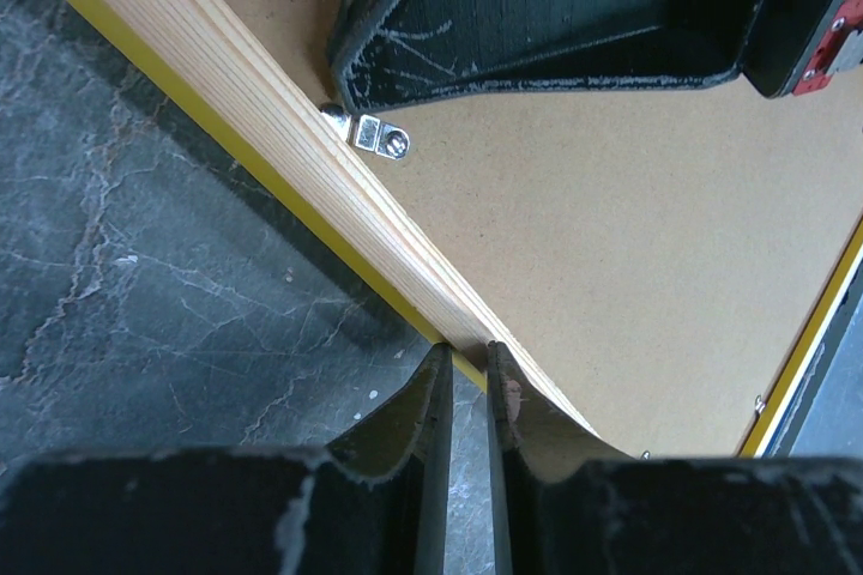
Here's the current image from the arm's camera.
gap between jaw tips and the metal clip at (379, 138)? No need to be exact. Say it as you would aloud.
six centimetres

